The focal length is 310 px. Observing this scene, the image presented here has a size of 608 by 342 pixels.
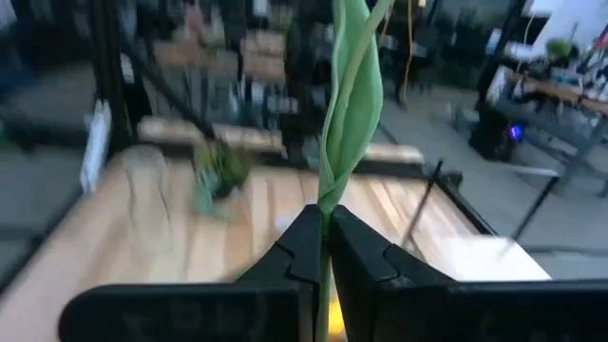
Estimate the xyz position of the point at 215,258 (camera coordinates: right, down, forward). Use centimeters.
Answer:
(-12.5, 13.0, 44.1)

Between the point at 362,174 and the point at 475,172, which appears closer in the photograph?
the point at 362,174

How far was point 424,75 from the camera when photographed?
4.749 metres

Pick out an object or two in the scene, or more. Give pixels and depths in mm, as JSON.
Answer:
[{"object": "leaf", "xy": [351, 104], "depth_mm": 110}]

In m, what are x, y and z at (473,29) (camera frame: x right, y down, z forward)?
(2.513, -2.024, 4.468)

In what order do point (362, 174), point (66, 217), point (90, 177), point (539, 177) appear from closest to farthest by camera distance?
point (66, 217) < point (90, 177) < point (362, 174) < point (539, 177)

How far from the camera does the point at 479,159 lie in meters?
3.129

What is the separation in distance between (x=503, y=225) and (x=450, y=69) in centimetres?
331.9

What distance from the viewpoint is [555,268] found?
186.4 centimetres

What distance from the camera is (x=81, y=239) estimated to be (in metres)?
0.426

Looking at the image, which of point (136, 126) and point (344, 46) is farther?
point (136, 126)

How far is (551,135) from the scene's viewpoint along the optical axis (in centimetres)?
285.4

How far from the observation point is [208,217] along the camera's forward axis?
514 mm

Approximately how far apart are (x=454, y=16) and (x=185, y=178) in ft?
16.651

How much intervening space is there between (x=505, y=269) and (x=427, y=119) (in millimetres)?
3794

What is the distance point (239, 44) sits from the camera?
65.80 inches

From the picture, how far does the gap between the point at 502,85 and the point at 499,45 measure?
516 millimetres

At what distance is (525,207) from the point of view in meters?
2.434
